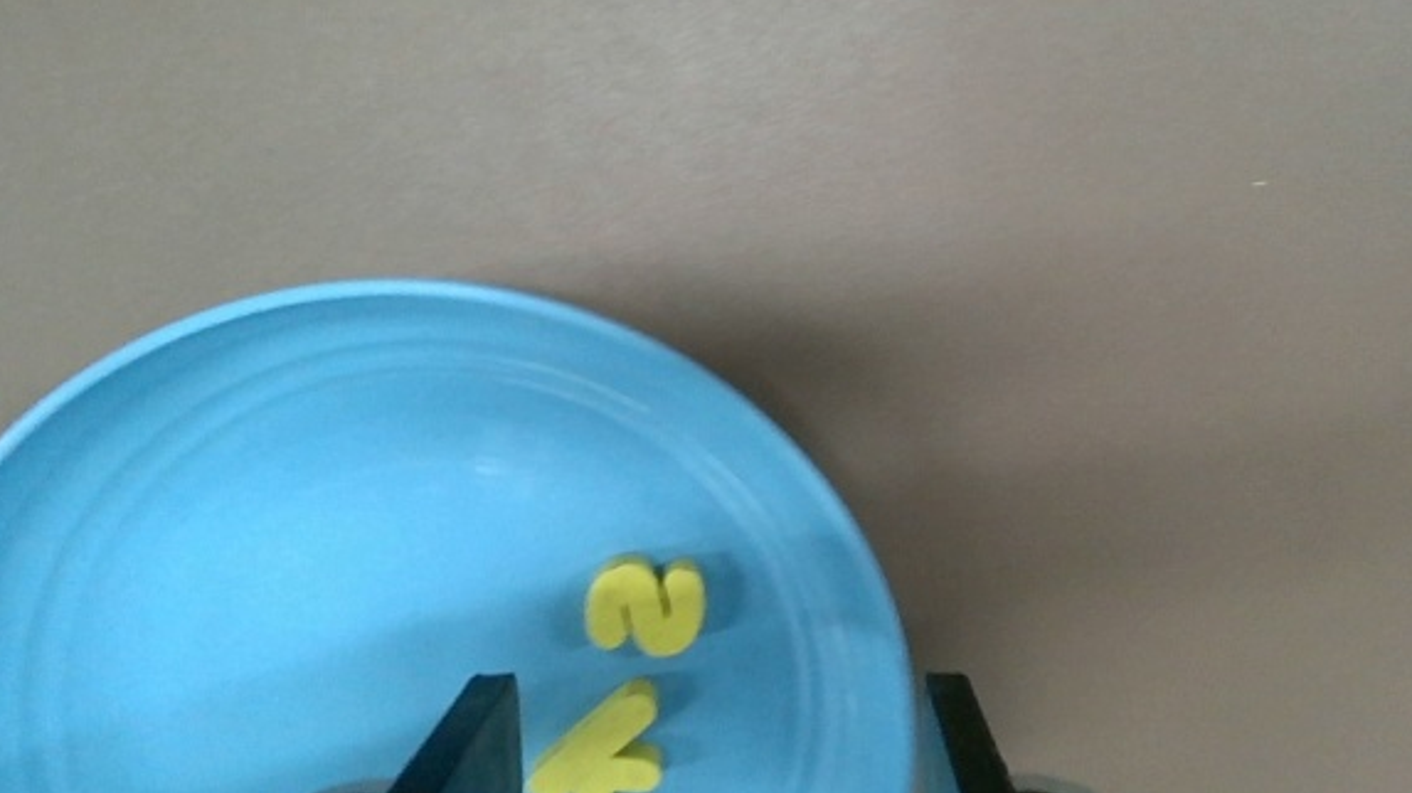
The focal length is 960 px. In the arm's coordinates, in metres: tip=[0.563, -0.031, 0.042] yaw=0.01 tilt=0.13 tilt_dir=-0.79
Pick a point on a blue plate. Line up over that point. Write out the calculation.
Blue plate: at (324, 503)
Spot straight below the gripper: (713, 608)
Error right in the picture ≈ -0.079 m
Error up in the picture ≈ 0.027 m
Picture right, in the arm's axes = (cos(yaw), sin(yaw)) = (cos(0.01), sin(0.01)) = (1.000, 0.010)
Picture up, in the arm's axes = (-sin(yaw), cos(yaw)) = (-0.010, 1.000)
Move = error right · picture right + error up · picture up = -0.079 · (1.000, 0.010) + 0.027 · (-0.010, 1.000) = (-0.079, 0.026) m
Target = tip + move = (0.563, -0.031) + (-0.079, 0.026) = (0.484, -0.005) m
Length of the move = √((-0.079)² + 0.026²) = 0.083 m
Lined up already (within 0.02 m)? 0.083 ≥ 0.02, so no
